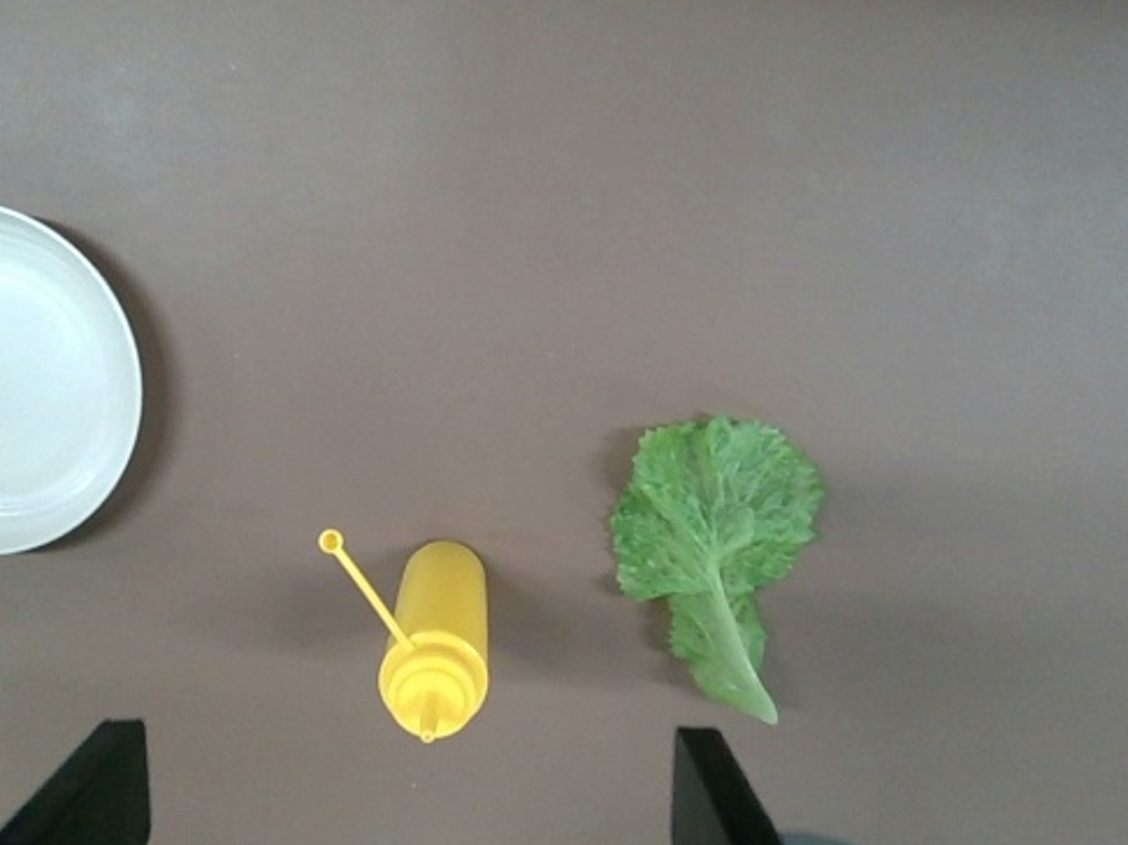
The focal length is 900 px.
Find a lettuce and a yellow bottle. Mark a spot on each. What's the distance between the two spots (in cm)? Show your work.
Lettuce: at (711, 521), depth ≈ 49.6 cm
Yellow bottle: at (432, 676), depth ≈ 38.0 cm
Offset across the image ≈ 15.7 cm
Depth offset = 49.6 - 38.0 = 11.6 cm
Distance = sqrt(offset across the image^2 + depth offset^2) = sqrt(15.7^2 + 11.6^2) = 19.5 cm
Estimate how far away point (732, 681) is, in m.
0.497
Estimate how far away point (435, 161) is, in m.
0.491
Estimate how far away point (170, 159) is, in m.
0.497
